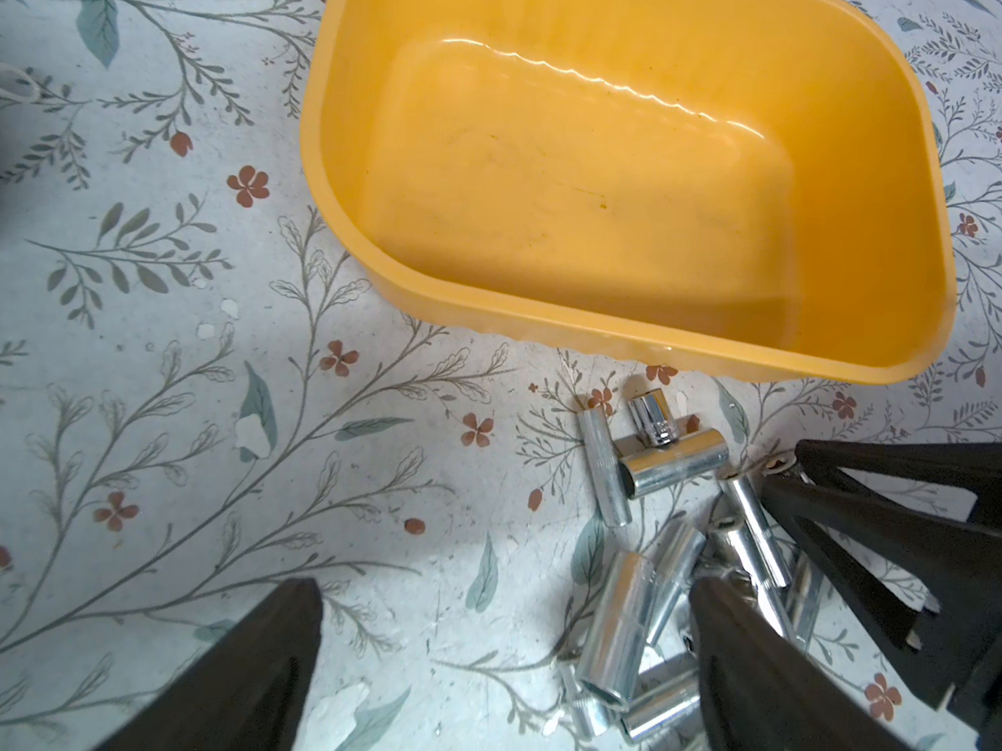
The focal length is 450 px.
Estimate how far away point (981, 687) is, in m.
0.14
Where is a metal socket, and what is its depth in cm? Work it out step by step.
Pixel: (618, 633)
Edges: (593, 621), (644, 636)
Apparent size = √((644 - 593)² + (636 - 621)²) = 53 px
True size ≈ 1.9 cm
Depth = focal length · true size / apparent size = 450 · 1.9 / 53 = 16.1 cm
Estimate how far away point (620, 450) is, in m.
0.20
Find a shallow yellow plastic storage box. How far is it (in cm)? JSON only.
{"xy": [618, 151], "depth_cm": 22.4}
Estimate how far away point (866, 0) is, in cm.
30.5
